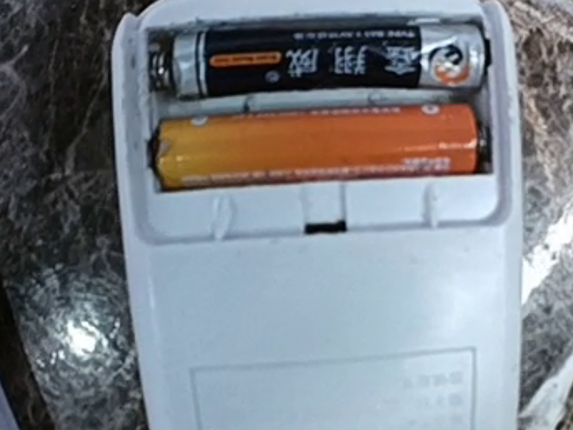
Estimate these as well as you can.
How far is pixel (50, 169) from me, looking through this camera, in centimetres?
9.2 cm
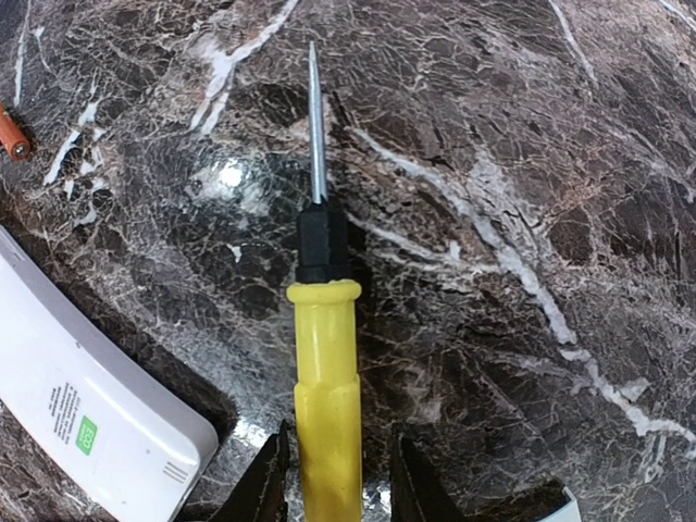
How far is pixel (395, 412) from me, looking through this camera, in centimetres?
10.2 cm
